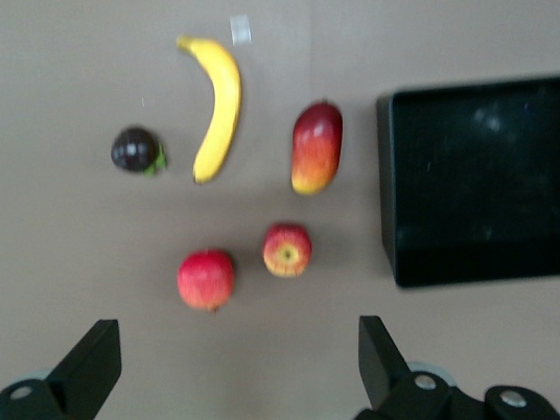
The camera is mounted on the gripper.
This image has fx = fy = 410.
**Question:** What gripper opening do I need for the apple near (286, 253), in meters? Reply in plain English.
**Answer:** From the image, the width of the apple near (286, 253) is estimated at 0.062 m.

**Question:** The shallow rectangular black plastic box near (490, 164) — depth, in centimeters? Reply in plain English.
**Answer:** The distance between the lens and the shallow rectangular black plastic box near (490, 164) is 55.2 cm.

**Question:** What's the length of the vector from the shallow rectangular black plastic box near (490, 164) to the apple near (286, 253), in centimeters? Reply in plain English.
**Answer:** The Euclidean distance from the shallow rectangular black plastic box near (490, 164) to the apple near (286, 253) measures 30.5 cm.

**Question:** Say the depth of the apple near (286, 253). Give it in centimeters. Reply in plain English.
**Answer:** In camera coordinates, the apple near (286, 253) has a depth of 52.0 cm.

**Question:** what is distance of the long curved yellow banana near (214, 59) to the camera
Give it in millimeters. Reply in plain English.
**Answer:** The range from the camera to the long curved yellow banana near (214, 59) is 509 mm.

